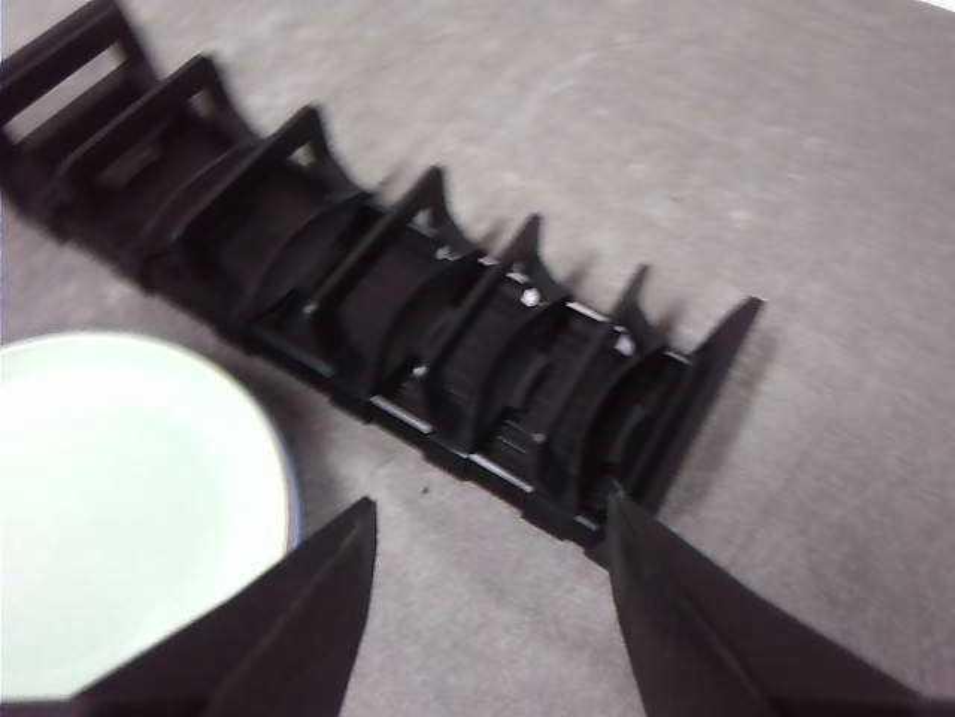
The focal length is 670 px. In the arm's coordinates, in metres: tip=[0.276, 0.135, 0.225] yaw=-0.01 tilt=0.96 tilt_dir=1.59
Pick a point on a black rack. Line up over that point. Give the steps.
Black rack: at (518, 404)
Spot straight below the gripper: (503, 685)
Error right in the picture ≈ 0.008 m
Error up in the picture ≈ 0.124 m
Picture right, in the arm's axes = (cos(yaw), sin(yaw)) = (cos(-0.01), sin(-0.01)) = (1.000, -0.010)
Picture up, in the arm's axes = (-sin(yaw), cos(yaw)) = (0.010, 1.000)
Move = error right · picture right + error up · picture up = 0.008 · (1.000, -0.010) + 0.124 · (0.010, 1.000) = (0.009, 0.124) m
New position = tip + move = (0.276, 0.135) + (0.009, 0.124) = (0.285, 0.259) m
Length of the move = √(0.009² + 0.124²) = 0.124 m
Lined up before moving (within 0.02 m)? 0.124 ≥ 0.02, so no
